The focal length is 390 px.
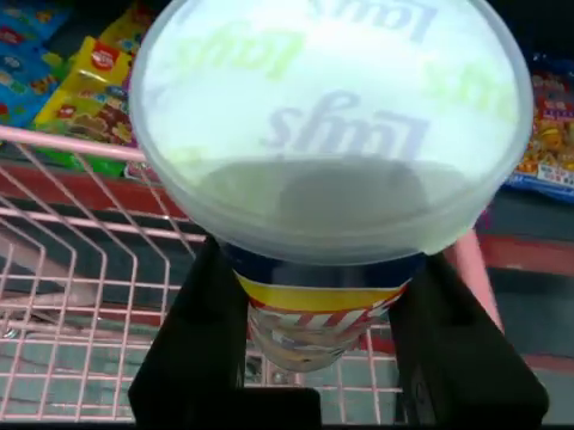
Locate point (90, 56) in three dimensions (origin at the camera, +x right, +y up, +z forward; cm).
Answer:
(-23.0, 18.5, 45.1)

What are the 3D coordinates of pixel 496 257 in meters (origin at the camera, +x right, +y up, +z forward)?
(0.244, -0.050, 0.445)

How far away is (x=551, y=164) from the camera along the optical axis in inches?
17.88

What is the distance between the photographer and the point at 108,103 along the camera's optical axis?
0.432 meters

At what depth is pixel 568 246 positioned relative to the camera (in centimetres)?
43.9

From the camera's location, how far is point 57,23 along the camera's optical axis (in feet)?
1.569

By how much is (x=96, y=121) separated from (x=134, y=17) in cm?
16.6

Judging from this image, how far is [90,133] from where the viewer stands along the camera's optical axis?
41.6 cm

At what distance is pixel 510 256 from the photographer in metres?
0.443

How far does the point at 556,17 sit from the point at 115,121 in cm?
57.5

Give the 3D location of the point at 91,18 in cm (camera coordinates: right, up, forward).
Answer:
(-25.9, 26.1, 51.1)

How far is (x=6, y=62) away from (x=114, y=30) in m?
0.125

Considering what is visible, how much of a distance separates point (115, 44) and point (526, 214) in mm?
530

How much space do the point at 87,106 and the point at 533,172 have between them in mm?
511

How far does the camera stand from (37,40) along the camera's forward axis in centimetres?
45.8

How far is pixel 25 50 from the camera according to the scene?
44.6 centimetres

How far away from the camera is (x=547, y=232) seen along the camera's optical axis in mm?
442
